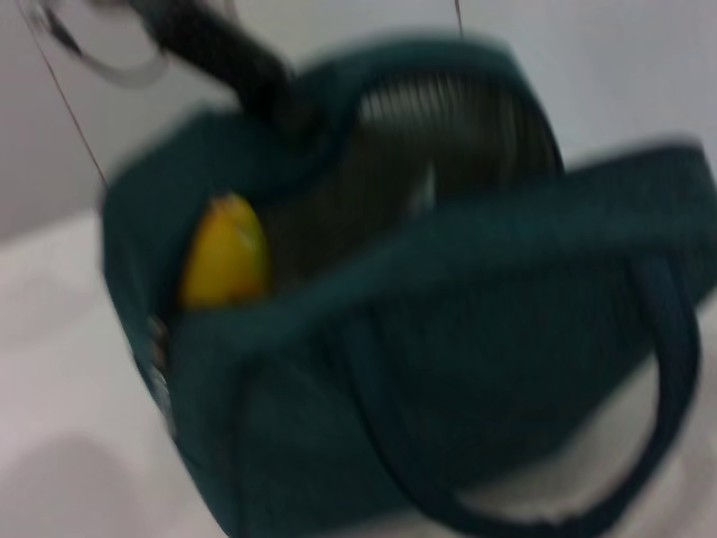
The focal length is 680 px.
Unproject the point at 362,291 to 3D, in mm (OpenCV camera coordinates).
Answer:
(-1, 7, 235)

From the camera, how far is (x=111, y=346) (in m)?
0.528

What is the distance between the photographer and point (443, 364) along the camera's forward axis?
0.817 ft

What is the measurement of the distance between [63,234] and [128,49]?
67.9 centimetres

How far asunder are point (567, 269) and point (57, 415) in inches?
15.02

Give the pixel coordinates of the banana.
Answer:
(224, 252)

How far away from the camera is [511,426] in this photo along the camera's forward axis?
0.276m

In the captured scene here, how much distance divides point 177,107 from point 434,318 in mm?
1217

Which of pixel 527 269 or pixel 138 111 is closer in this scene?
pixel 527 269

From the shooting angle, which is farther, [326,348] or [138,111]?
[138,111]

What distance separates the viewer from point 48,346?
0.544 metres

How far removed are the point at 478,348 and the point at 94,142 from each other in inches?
49.85

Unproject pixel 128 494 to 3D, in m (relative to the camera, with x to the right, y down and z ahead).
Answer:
(-0.140, 0.132, 0.404)

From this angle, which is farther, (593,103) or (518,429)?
(593,103)

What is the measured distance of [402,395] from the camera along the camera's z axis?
25.4 centimetres

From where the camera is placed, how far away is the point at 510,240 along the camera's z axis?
23.6 centimetres

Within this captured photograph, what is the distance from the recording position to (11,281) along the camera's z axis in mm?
637

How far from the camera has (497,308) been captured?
241 mm
